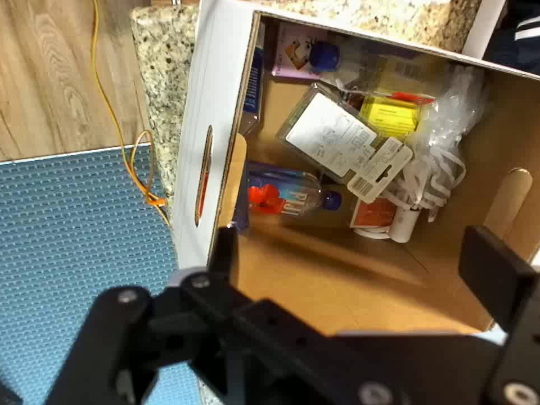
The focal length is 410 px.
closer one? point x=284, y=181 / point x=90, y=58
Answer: point x=284, y=181
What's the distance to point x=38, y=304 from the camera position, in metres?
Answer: 1.69
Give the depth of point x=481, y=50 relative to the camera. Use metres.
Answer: 0.58
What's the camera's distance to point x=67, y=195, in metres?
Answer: 1.46
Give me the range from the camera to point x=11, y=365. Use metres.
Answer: 1.83
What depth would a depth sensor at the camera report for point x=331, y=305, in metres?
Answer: 0.51
